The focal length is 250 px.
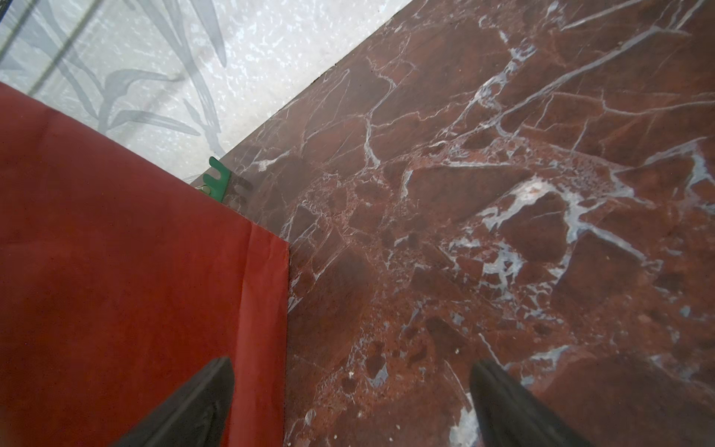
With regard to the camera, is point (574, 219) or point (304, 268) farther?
point (304, 268)

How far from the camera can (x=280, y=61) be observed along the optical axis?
1.362 ft

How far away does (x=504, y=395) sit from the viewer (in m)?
0.07

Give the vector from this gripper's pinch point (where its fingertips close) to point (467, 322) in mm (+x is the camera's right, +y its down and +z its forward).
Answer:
(82, 13, 80)

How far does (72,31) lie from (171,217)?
379 millimetres

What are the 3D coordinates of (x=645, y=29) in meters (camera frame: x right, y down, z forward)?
(0.223, -0.137, 0.189)

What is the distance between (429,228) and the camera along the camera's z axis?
0.21m

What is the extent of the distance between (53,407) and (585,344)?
26.4cm

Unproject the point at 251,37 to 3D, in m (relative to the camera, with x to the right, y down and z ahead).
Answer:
(-0.149, -0.268, 0.383)

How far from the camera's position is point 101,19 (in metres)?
0.34

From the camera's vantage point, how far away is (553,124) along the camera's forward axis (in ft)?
0.64

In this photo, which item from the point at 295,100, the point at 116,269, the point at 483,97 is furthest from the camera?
the point at 295,100

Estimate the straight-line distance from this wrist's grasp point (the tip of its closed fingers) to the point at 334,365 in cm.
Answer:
13.2

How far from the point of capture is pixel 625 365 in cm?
13.2

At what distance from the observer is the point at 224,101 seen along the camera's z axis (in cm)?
44.2

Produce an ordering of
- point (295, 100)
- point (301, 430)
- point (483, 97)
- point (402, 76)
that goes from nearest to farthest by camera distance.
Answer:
1. point (301, 430)
2. point (483, 97)
3. point (402, 76)
4. point (295, 100)

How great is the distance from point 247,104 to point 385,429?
48.3 centimetres

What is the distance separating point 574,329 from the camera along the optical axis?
14.7cm

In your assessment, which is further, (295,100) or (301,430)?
(295,100)

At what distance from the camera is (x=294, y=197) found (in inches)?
12.77

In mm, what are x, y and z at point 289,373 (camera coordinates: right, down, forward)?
(-55, 127, 231)

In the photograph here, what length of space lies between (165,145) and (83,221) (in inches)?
16.87

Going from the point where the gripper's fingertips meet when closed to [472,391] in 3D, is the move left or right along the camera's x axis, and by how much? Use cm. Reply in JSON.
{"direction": "right", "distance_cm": 4.6}

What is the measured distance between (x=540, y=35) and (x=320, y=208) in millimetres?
263

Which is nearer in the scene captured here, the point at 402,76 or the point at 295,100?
the point at 402,76

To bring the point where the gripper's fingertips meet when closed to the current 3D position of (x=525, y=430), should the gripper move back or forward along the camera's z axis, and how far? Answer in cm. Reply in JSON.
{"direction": "back", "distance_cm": 2.9}

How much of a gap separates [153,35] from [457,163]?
44.9 cm
